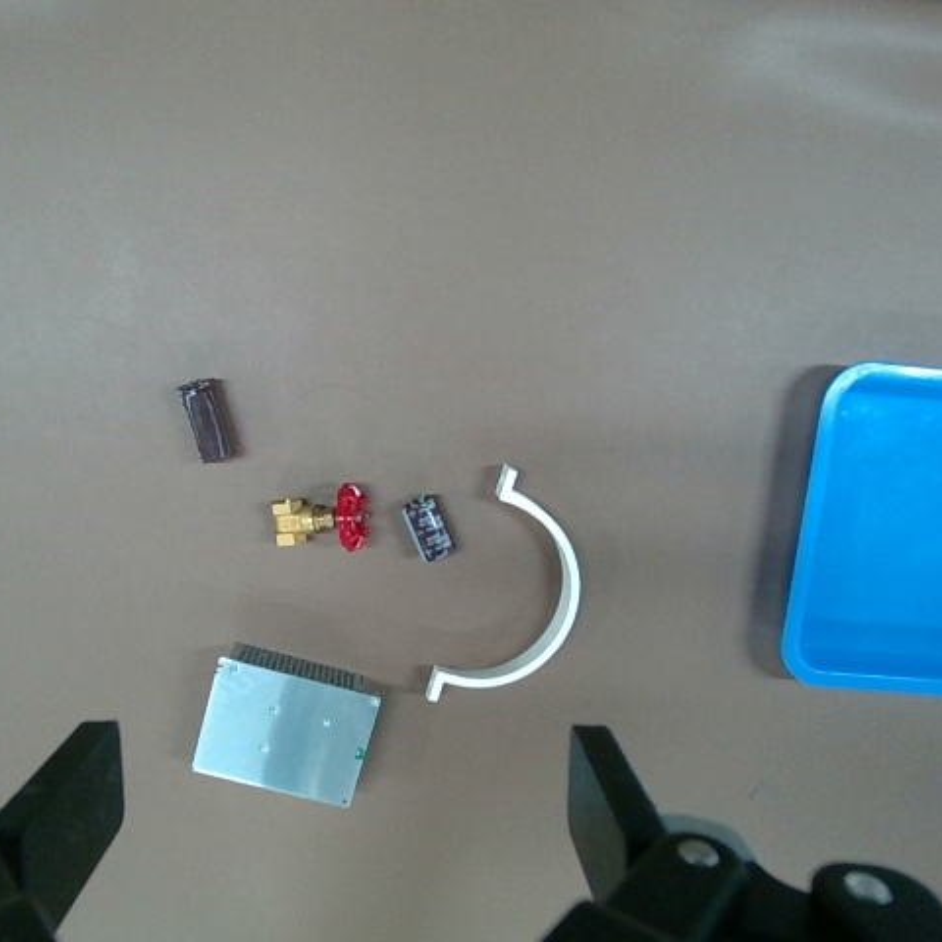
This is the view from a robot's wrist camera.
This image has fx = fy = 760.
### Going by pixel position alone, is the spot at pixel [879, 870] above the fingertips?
No.

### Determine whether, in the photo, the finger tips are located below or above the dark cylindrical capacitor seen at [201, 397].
The finger tips appear below the dark cylindrical capacitor seen at [201, 397] in the photo.

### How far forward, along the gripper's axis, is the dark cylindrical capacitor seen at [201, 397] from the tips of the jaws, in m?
Something like 0.419 m.

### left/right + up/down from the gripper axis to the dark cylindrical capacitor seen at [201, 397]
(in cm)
Move 13.5 cm to the left and 8.8 cm up.

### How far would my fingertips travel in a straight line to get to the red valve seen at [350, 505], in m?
Something like 0.410 m.

